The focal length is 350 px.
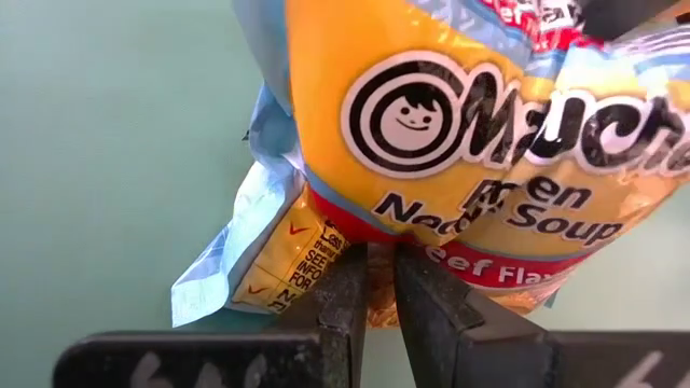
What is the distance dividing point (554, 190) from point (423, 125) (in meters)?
0.034

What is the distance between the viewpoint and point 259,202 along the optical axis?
0.300 ft

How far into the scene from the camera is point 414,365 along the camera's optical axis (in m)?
0.085

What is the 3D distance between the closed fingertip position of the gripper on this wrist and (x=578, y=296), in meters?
0.120

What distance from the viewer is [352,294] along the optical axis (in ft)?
0.234

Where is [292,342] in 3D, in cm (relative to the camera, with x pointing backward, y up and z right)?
(-3.5, -1.4, -0.6)

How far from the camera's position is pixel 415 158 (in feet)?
0.226

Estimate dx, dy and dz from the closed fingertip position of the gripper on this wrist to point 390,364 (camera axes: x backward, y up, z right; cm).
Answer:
(-0.1, -3.4, 0.4)

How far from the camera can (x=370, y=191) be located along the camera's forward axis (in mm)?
76

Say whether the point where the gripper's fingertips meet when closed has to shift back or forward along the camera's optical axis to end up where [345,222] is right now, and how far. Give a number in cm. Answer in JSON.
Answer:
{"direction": "back", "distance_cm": 2.3}

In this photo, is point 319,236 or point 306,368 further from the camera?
point 319,236

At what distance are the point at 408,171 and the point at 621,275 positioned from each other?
0.188 meters

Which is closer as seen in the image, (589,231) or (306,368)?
(306,368)

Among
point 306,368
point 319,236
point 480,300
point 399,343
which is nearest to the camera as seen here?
point 306,368

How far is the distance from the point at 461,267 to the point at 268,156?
0.061 m

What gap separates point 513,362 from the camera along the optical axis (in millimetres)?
43

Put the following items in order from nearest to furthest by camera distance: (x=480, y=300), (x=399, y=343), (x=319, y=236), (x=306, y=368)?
(x=306, y=368), (x=480, y=300), (x=319, y=236), (x=399, y=343)

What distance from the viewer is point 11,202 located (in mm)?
71

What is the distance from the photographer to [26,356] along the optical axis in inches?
2.73

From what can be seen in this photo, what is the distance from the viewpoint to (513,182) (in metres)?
0.074

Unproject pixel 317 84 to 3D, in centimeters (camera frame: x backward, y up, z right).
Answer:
(-6.5, 2.1, -0.6)

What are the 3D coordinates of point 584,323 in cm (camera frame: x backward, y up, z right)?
(-16.7, -6.1, 11.5)

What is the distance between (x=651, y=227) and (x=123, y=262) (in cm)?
27.5

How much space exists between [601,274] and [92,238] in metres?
0.218

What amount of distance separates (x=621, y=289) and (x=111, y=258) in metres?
0.233

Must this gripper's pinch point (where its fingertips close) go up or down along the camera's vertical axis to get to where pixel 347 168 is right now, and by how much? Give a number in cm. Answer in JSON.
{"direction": "up", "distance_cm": 2.5}

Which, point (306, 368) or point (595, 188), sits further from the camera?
point (595, 188)
